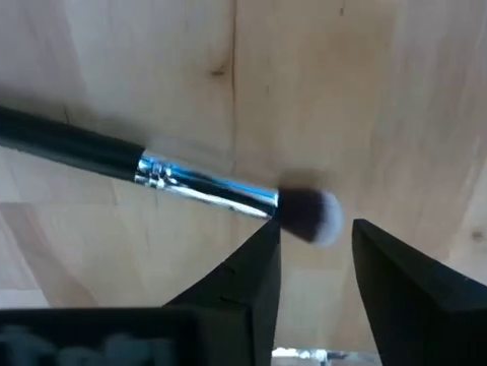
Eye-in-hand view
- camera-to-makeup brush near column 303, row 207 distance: 12.0 cm.
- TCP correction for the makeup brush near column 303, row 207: Left 0.6 cm, up 0.4 cm.
